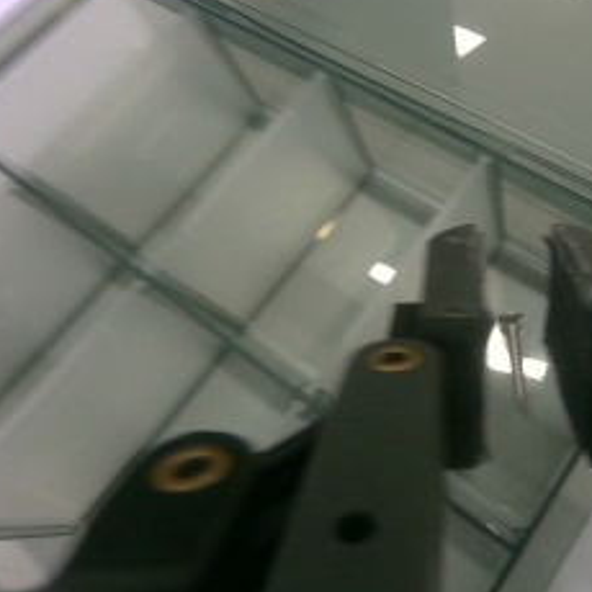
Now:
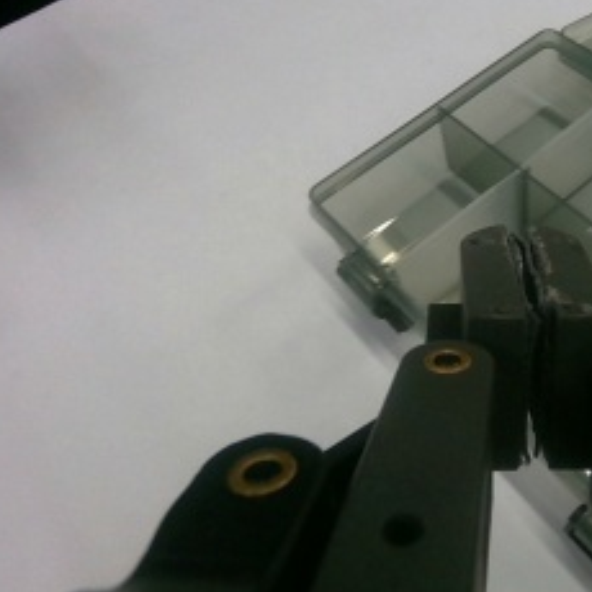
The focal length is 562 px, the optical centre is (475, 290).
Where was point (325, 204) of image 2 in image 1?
out of view
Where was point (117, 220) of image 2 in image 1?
out of view
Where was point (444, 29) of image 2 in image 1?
out of view
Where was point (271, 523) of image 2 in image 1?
on the gripper
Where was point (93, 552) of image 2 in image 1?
out of view
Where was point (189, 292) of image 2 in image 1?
out of view
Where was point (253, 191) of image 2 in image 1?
out of view
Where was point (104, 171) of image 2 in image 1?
out of view
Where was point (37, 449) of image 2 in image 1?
out of view
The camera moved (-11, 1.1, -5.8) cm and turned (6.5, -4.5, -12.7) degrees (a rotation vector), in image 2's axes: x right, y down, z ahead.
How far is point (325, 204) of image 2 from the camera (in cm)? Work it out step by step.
In image 1: out of view, so can't triangulate
Depth by eye ~ 21.2 cm
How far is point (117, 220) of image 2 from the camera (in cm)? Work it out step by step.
In image 1: out of view, so can't triangulate
Depth by eye ~ 26.4 cm
